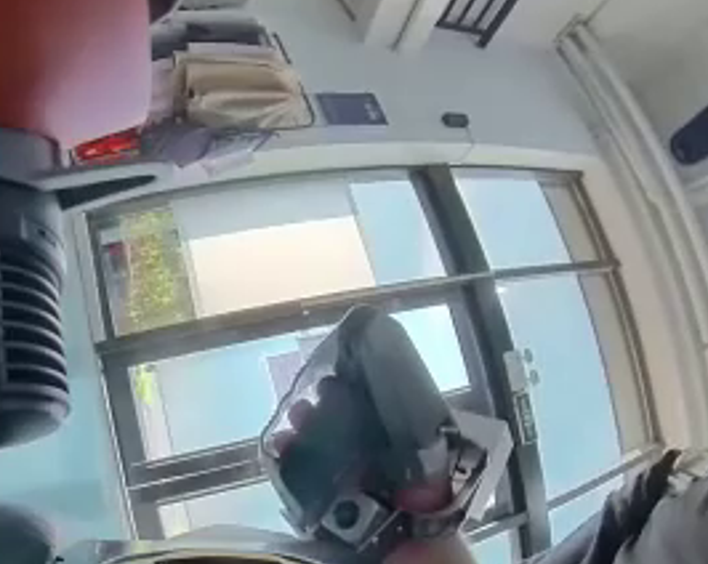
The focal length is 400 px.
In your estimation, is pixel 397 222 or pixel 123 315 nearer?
pixel 123 315

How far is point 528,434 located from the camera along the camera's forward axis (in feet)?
8.954

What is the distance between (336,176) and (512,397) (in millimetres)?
1925

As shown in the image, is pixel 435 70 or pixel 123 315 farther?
pixel 435 70

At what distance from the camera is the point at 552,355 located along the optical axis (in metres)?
3.132

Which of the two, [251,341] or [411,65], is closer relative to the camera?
[251,341]

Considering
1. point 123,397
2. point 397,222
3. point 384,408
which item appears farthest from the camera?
point 397,222

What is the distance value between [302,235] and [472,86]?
6.602ft

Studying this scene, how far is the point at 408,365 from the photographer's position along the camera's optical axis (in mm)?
226

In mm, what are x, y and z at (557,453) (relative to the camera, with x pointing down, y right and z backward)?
(1145, 1575, -2846)

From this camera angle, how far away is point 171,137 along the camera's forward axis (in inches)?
77.21

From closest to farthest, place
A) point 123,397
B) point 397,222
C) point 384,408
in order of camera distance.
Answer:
point 384,408 → point 123,397 → point 397,222

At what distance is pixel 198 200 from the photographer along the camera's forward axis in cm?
255.0

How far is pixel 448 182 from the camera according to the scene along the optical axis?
10.804ft

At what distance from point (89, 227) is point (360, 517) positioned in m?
2.575

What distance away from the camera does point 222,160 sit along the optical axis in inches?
83.26

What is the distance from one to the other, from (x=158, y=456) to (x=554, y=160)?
397.1 centimetres

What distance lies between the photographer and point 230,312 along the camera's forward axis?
89.60 inches

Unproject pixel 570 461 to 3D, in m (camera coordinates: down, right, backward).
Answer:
(1.216, 1.720, -2.880)

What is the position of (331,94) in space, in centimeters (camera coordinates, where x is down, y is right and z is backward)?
(-128.2, -10.3, -286.0)

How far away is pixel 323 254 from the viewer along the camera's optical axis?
2.735 metres

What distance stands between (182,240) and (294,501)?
244.1 centimetres

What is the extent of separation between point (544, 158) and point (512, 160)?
34.6 cm
